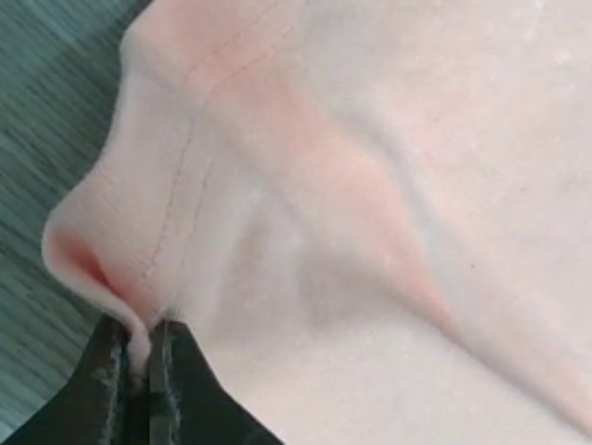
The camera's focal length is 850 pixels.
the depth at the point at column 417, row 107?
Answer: 8.2 inches
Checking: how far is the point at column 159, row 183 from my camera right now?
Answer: 7.2 inches
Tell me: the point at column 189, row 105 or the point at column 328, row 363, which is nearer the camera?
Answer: the point at column 189, row 105
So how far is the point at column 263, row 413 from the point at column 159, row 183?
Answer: 2.5 inches
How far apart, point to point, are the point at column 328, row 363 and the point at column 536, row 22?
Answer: 3.8 inches
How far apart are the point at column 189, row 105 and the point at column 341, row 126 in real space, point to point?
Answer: 1.5 inches
